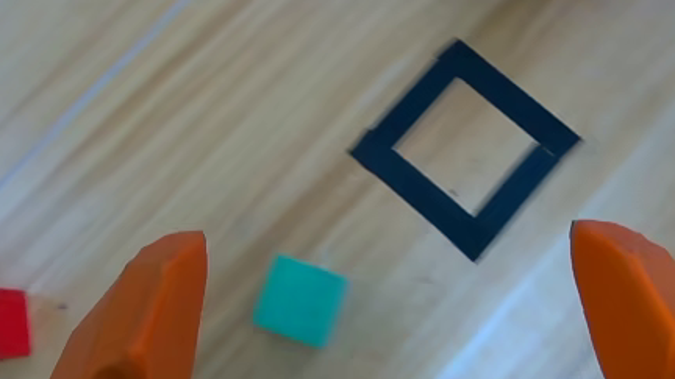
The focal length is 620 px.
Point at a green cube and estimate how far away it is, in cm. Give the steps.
Position in the image: (299, 300)
Opposite edges: (262, 287), (336, 314)
Apparent size = sqrt((336 - 262)^2 + (314 - 287)^2) = 79 px
Real size: about 4.2 cm
Depth = focal length * real size / apparent size = 620 * 4.2 / 79 = 33.0 cm
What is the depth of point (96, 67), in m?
0.403
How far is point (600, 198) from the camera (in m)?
0.365
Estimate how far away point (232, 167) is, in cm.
38.4
